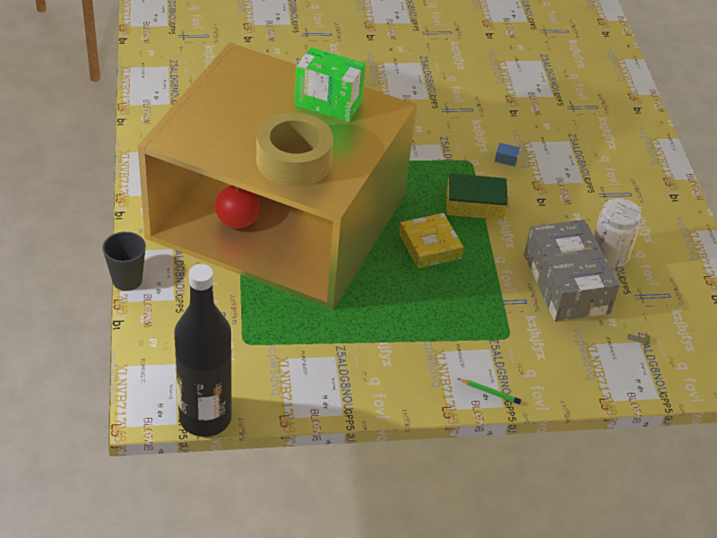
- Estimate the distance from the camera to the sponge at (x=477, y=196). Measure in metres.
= 2.12
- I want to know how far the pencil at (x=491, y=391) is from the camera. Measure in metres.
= 1.88
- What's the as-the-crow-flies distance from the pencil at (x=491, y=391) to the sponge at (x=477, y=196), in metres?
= 0.39
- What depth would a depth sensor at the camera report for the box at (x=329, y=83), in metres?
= 1.95
